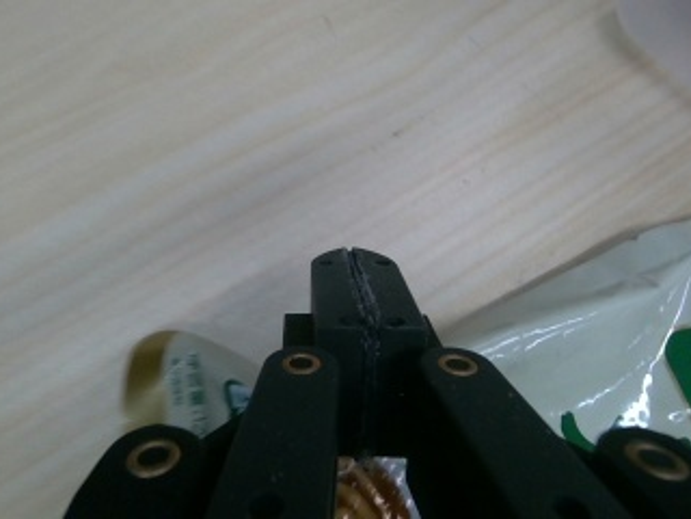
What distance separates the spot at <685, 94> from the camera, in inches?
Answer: 6.3 inches
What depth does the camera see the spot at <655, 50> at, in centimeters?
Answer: 16.7 centimeters
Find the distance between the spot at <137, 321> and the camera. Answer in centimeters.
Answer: 12.5 centimeters
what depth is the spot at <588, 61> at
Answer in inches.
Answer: 6.6 inches
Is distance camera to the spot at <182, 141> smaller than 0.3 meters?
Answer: Yep
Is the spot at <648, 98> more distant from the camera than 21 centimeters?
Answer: Nope
